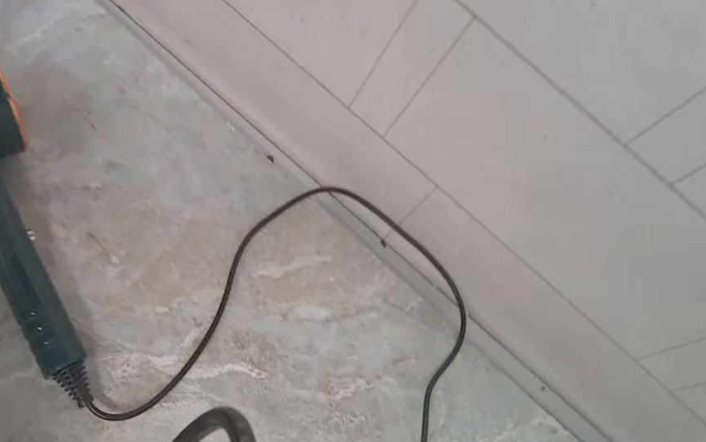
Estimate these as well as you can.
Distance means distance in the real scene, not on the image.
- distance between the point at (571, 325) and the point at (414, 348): 0.134 metres.
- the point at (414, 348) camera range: 0.506 metres.
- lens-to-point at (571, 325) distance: 0.518 metres.
